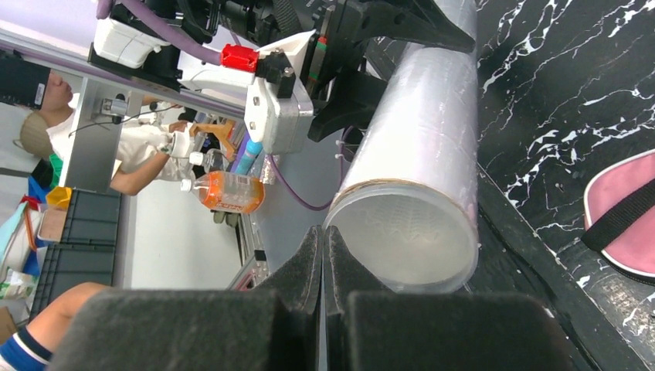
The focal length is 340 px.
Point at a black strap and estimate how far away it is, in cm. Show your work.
Position in the image: (617, 219)
Edges: (614, 206), (630, 224)
Size in pixels = sqrt((630 - 614)**2 + (224 - 206)**2) = 24 px
Physical size ~ 1.9 cm
Depth = focal length * physical size / size in pixels = 340 * 1.9 / 24 = 26.9 cm
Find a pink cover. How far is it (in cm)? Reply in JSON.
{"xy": [629, 174], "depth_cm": 28.1}
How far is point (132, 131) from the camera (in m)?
1.308
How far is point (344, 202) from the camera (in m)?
0.146
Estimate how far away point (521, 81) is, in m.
0.390
